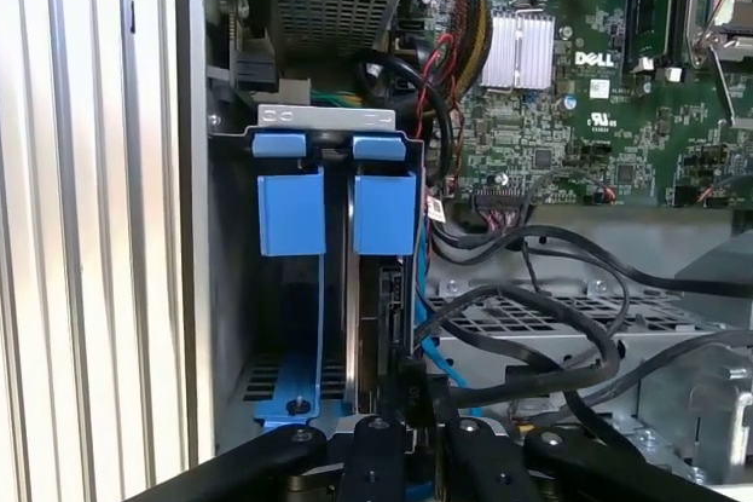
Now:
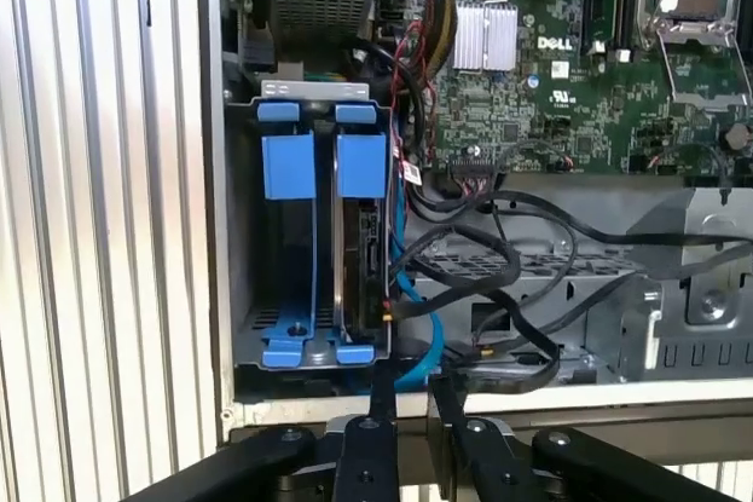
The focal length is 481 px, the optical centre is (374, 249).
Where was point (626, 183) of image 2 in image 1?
[671, 217]
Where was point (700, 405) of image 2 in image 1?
out of view
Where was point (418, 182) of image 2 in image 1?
[441, 218]
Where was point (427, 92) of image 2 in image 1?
[454, 114]
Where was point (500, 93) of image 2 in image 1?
[532, 115]
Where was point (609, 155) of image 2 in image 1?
[653, 185]
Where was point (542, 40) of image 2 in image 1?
[579, 55]
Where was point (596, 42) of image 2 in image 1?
[643, 59]
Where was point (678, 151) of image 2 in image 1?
[730, 183]
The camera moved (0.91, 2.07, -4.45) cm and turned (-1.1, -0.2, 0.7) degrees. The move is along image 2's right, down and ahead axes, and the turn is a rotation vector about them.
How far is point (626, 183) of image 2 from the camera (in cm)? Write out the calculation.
In image 1: (671, 217)
Lens distortion: small
Corrected for the turn = (671, 217) rotated by (1.1, 0.2, -0.7) degrees = (673, 204)
Shift in x = 673 - 626 = 47 px
Pixels from centre = 673 - 374 = 299 px
Depth = (focal length * move right - pixels from centre * move ahead) / shift = (481 * 0.91 - 299 * (-4.45)) / 47 = (437.71 - (-1330.55)) / 47 = 1768.26 / 47 = 37.6 cm
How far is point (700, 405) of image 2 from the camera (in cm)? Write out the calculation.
In image 1: out of view, so can't triangulate
Depth: about 23.0 cm
